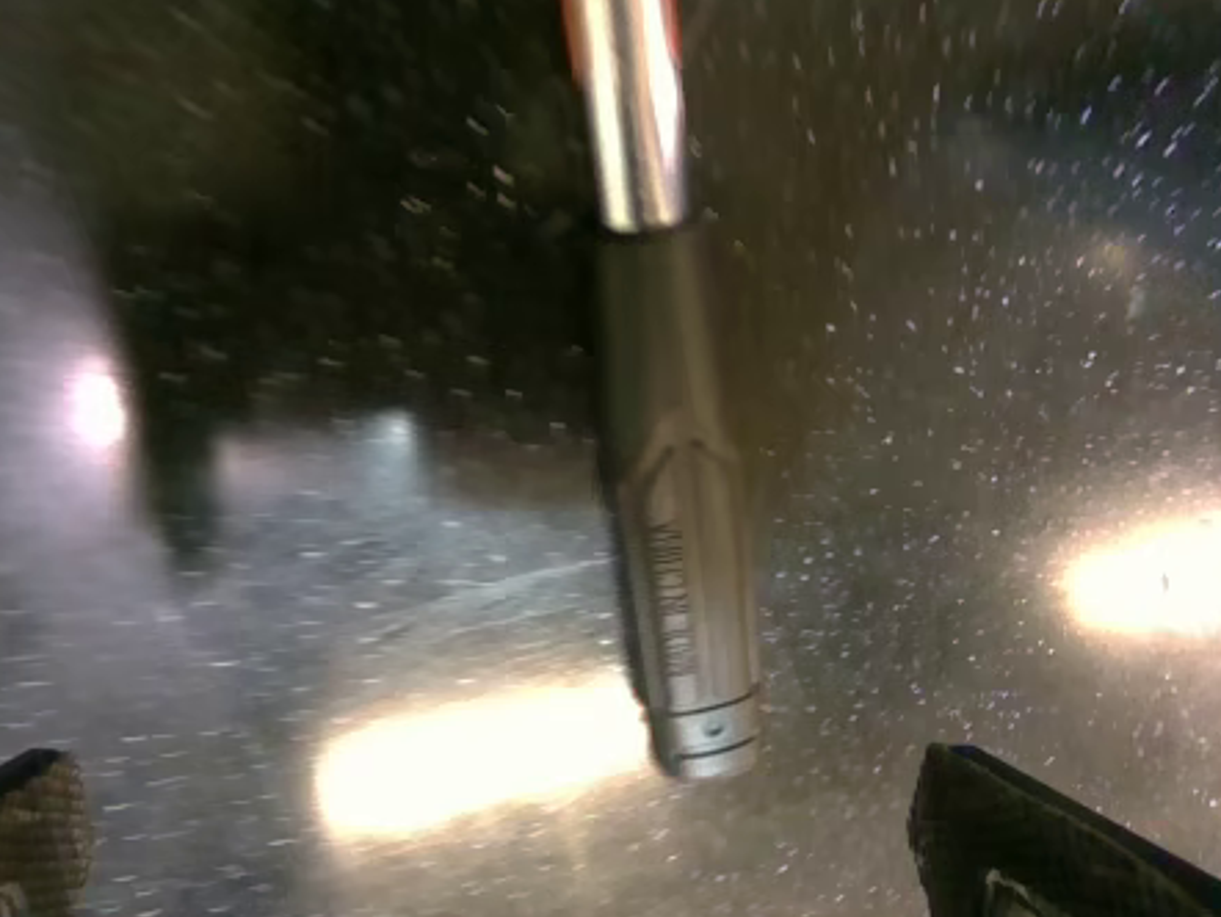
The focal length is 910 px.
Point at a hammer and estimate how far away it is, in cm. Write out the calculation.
Pixel: (672, 506)
Edges: (600, 385), (717, 368)
Span in pixels = √((717 - 600)² + (385 - 368)²) = 118 px
Real span ≈ 1.6 cm
Distance from the camera = focal length × real span / span in pixels = 910 × 1.6 / 118 = 12.3 cm
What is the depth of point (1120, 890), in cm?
6.8
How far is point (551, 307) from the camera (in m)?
0.119
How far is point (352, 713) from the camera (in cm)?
14.5
